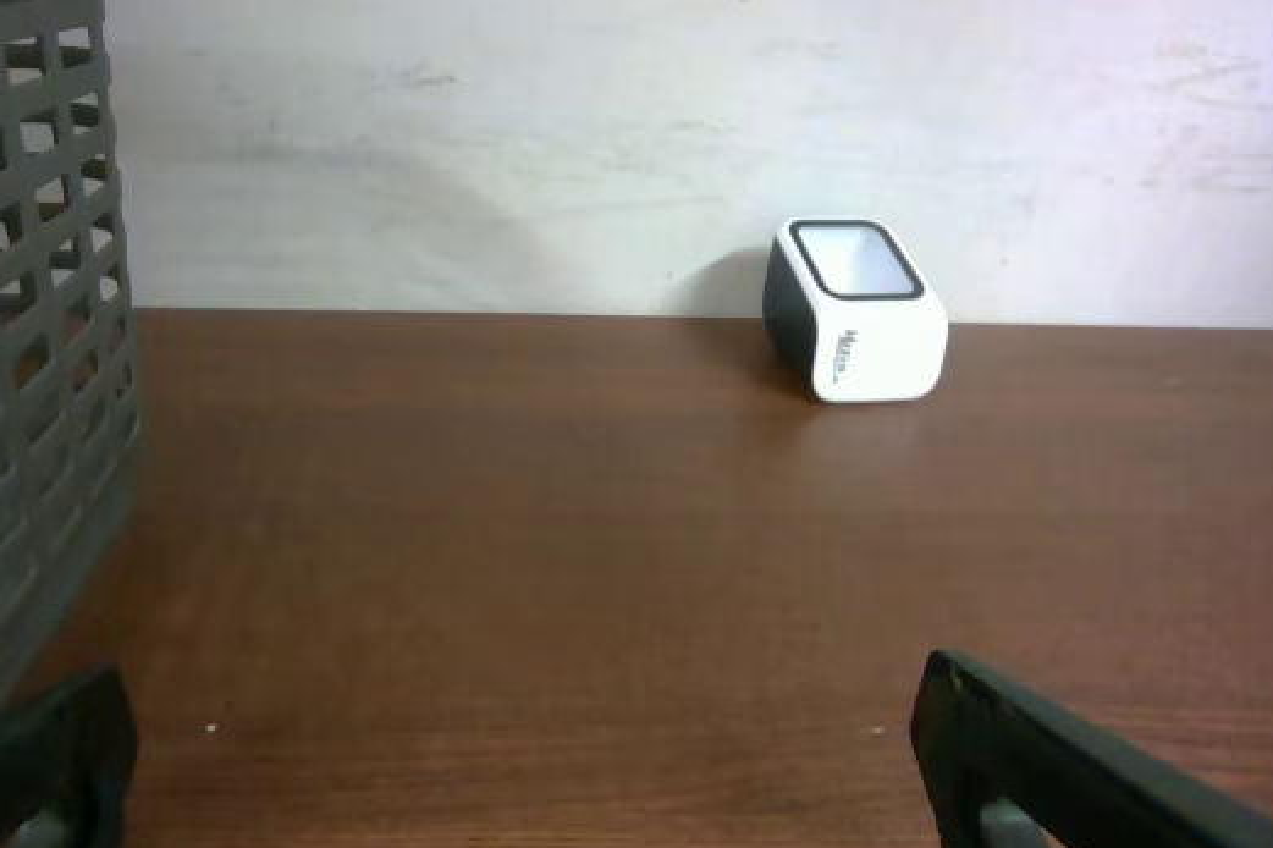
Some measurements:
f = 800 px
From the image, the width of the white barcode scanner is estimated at 12 cm.
